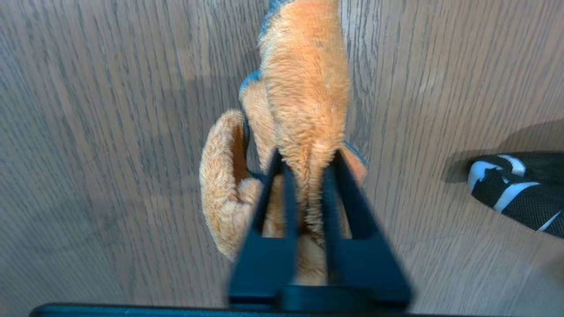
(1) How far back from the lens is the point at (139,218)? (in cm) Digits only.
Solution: 25.2
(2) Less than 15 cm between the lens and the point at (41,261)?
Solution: no
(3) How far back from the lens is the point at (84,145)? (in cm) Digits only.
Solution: 22.0
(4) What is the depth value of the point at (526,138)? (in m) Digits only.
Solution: 0.301
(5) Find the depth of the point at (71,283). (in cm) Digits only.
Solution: 26.6
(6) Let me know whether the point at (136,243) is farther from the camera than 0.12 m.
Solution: yes
